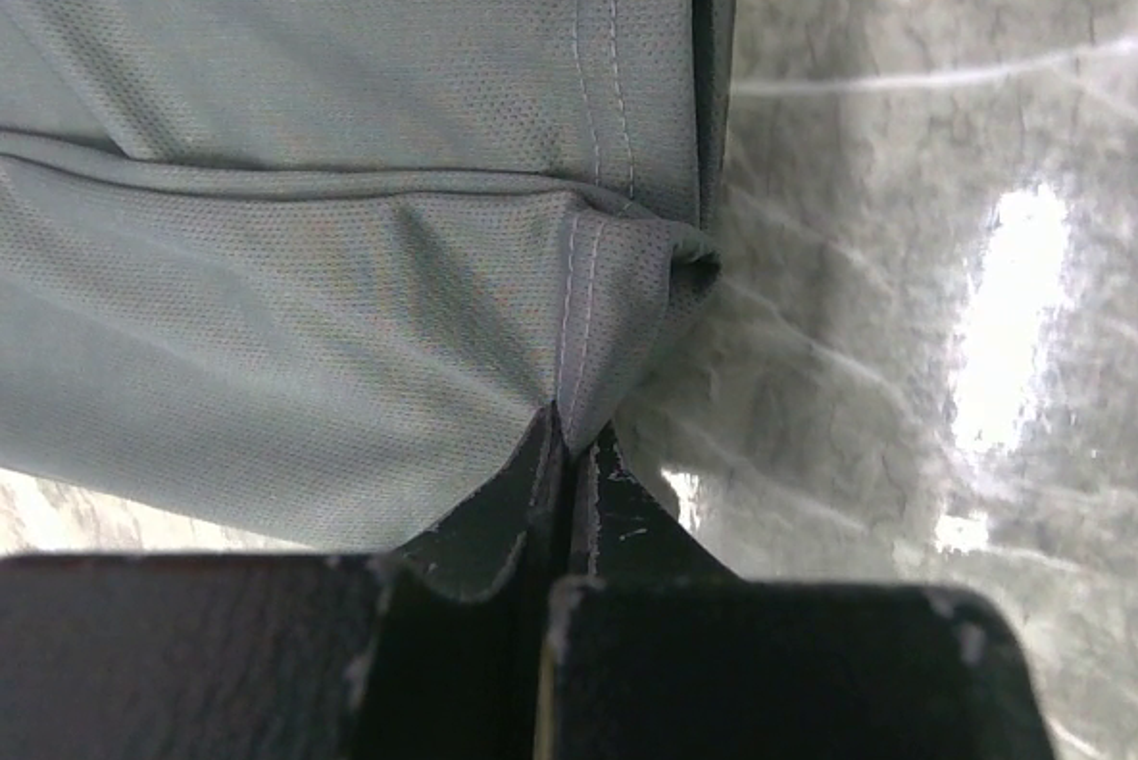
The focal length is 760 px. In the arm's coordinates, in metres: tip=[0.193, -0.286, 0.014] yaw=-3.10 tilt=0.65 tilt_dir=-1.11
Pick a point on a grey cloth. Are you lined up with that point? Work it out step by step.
Grey cloth: pixel (360, 152)
Where the gripper would land if lowered vertically: (590, 426)
Offset right in the picture ≈ -0.053 m
Offset up in the picture ≈ 0.053 m
Picture right, in the arm's axes = (cos(yaw), sin(yaw)) = (cos(-3.10), sin(-3.10)) = (-0.999, -0.042)
Picture up, in the arm's axes = (-sin(yaw), cos(yaw)) = (0.042, -0.999)
Move = offset right × picture right + offset up × picture up = -0.053 × (-0.999, -0.042) + 0.053 × (0.042, -0.999) = (0.055, -0.051) m
New position = tip + move = (0.193, -0.286) + (0.055, -0.051) = (0.248, -0.337) m
Length of the move = √(0.055² + (-0.051)²) = 0.075 m
Lined up (within 0.02 m)? 0.075 ≥ 0.02, so no
